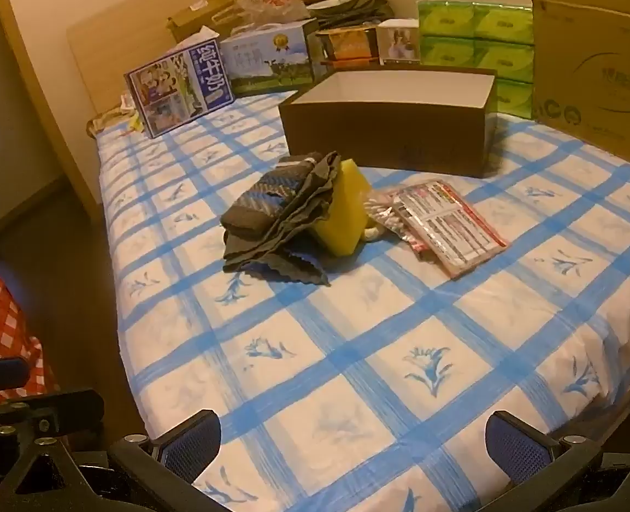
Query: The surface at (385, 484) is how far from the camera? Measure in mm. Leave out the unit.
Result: 279
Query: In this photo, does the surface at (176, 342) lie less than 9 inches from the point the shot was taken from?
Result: no
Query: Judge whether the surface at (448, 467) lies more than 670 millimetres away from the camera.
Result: no
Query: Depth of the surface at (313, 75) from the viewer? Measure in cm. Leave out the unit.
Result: 112.9
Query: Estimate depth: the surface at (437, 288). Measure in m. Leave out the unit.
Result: 0.431
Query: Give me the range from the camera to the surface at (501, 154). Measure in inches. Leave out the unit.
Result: 25.1
